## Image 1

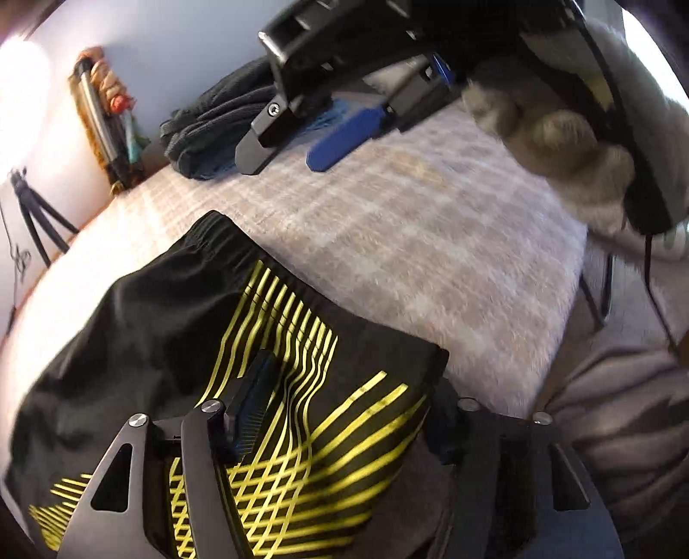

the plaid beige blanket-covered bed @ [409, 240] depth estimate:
167 mm
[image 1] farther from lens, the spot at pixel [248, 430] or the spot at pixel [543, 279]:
the spot at pixel [543, 279]
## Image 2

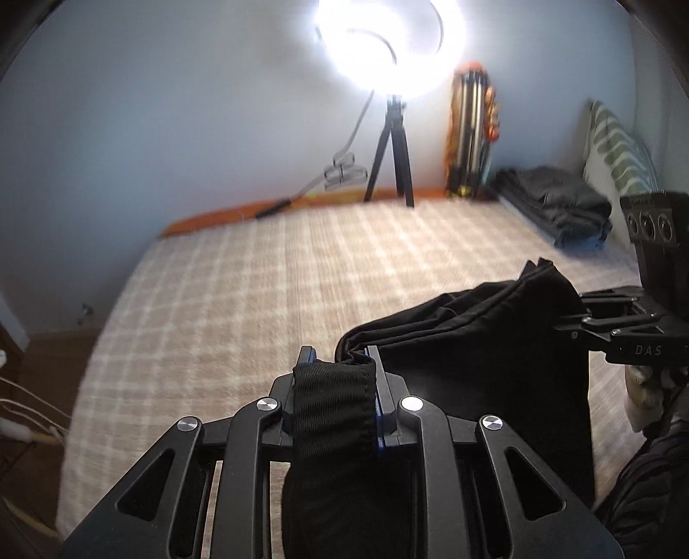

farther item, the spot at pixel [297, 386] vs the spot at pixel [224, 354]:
the spot at pixel [224, 354]
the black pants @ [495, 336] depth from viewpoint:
122 mm
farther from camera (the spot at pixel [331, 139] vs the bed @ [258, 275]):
the spot at pixel [331, 139]
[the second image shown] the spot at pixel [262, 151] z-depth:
430 mm
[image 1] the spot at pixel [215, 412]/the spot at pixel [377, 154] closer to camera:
the spot at pixel [215, 412]
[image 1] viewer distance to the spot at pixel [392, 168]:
227 mm
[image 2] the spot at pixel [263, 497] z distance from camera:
43 mm
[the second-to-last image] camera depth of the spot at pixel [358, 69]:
74 mm
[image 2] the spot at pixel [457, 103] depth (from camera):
411 mm
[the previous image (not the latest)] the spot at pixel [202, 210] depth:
231 mm
